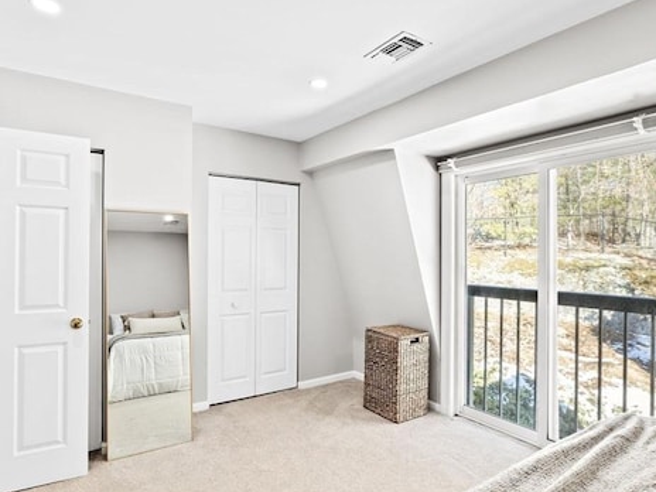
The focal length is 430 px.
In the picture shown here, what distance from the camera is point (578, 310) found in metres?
2.74

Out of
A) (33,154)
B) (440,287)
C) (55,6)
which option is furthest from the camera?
(440,287)

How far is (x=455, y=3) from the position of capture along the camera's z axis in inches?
75.1

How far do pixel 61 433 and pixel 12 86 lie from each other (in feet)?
6.94

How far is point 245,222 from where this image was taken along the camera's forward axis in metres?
3.91

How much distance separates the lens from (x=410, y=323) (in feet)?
12.4

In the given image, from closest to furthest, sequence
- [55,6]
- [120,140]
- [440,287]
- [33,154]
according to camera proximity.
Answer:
[55,6], [33,154], [120,140], [440,287]

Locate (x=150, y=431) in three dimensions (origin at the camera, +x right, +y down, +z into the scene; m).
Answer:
(-1.21, 1.27, 2.89)

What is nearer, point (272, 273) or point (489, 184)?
point (489, 184)

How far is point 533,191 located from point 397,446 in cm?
201

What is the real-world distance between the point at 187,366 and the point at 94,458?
787mm

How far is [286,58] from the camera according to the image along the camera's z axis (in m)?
2.47

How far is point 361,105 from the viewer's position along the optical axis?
3.15 m

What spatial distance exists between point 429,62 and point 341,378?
126 inches

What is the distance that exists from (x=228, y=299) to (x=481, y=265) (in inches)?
85.8

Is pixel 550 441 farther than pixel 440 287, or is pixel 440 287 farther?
pixel 440 287

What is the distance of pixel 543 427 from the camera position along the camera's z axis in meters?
2.86

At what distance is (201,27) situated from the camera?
215 cm

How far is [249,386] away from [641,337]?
3021mm

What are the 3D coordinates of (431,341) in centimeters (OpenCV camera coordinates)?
(88, 81, 359)

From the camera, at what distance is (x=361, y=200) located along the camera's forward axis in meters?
3.80

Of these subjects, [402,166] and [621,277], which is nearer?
[621,277]

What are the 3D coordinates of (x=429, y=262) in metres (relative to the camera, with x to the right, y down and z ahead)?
(0.83, 0.14, 3.52)
